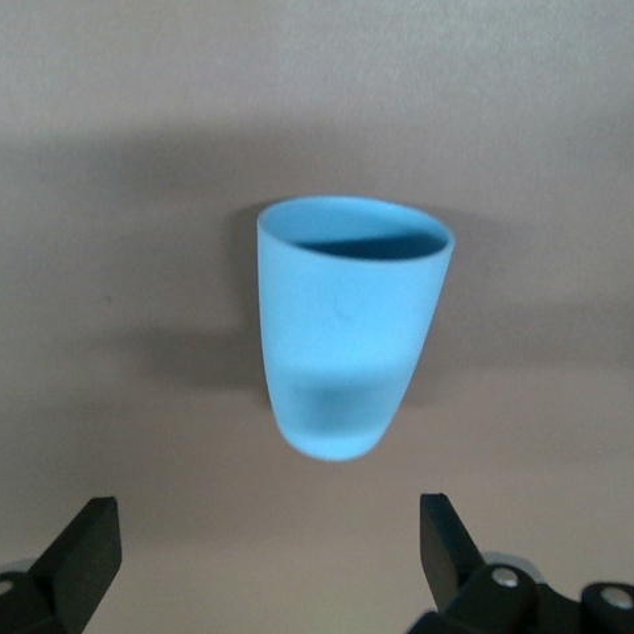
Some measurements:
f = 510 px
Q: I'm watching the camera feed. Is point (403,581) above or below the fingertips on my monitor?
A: Below.
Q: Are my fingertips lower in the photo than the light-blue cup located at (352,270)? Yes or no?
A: Yes.
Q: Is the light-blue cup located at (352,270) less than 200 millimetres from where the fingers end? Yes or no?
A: Yes.
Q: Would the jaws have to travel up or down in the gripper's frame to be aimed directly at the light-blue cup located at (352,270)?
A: Up.
